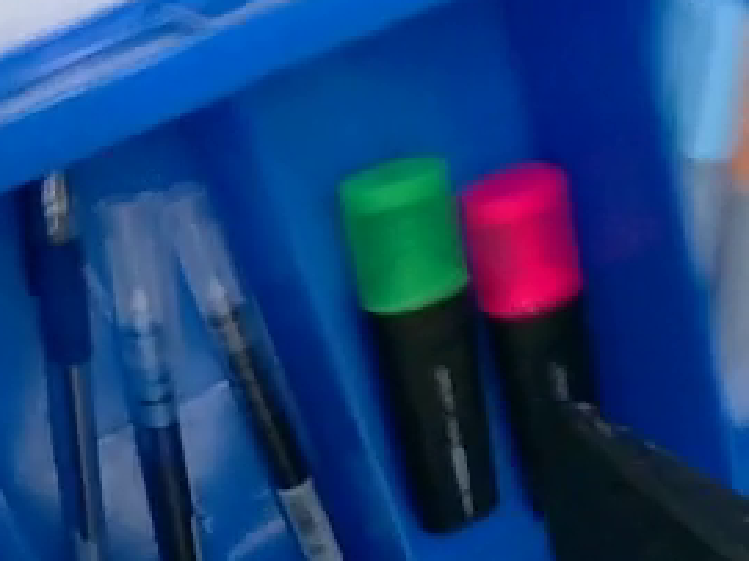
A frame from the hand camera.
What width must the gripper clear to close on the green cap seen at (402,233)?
roughly 1.0in

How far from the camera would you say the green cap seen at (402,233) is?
Estimated at 10.1in.

